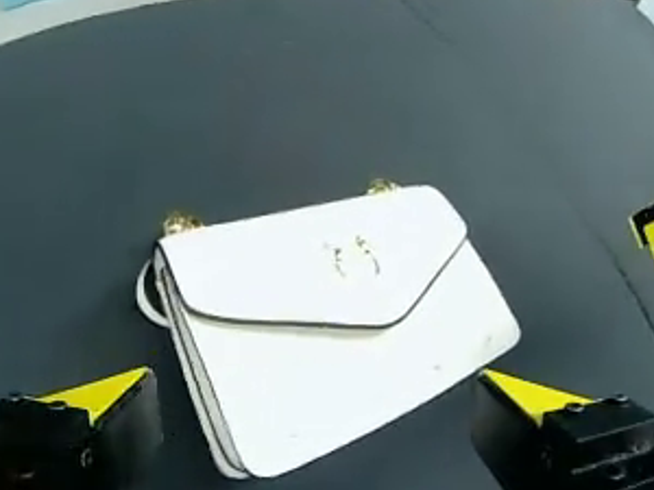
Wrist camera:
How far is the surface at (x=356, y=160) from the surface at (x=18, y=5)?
About 176.2 cm.
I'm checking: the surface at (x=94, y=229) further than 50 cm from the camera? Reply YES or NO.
NO.
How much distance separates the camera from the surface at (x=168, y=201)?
About 32.1 cm.
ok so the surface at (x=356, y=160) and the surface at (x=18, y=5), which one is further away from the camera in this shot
The surface at (x=18, y=5).
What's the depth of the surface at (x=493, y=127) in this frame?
About 47.6 cm.
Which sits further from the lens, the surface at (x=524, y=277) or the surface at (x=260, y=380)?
The surface at (x=524, y=277).
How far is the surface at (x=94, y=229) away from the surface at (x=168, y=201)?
About 5.9 cm.
